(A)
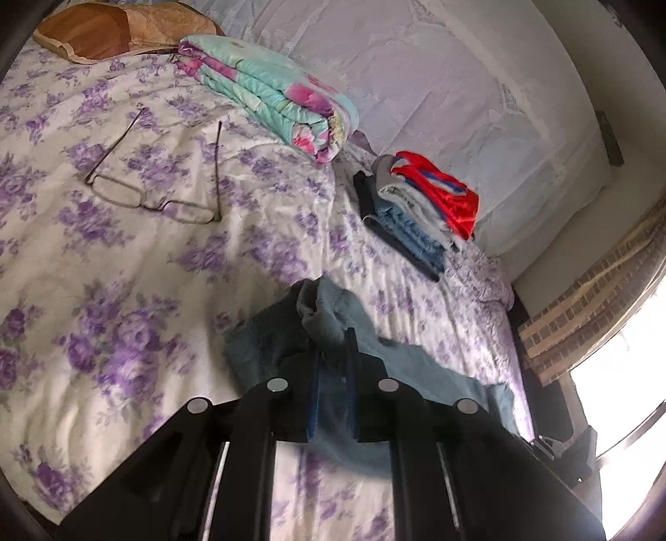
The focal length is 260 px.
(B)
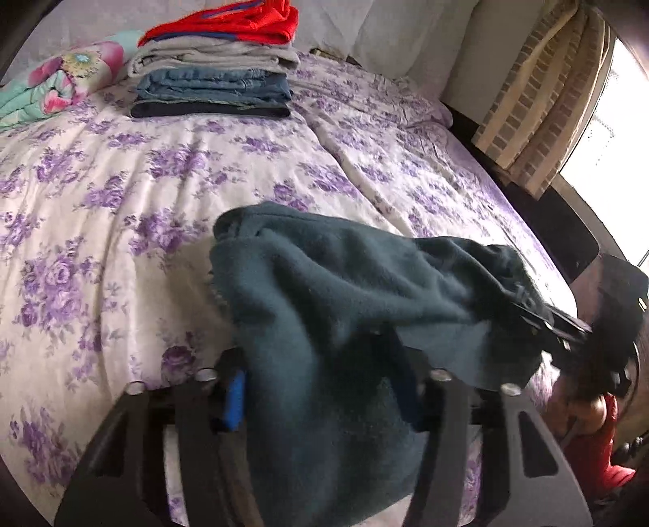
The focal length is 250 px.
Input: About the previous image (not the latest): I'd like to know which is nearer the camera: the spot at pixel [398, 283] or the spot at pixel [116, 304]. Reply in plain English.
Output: The spot at pixel [116, 304].
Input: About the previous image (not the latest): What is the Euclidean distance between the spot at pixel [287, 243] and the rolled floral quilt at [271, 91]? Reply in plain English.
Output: Approximately 35.7cm.
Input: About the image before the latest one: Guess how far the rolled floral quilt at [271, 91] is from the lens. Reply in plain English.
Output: I'd estimate 39.0cm.
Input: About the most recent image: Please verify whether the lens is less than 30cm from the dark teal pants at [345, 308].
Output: yep
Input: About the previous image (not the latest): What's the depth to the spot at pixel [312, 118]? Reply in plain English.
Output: Close to 41.8cm.
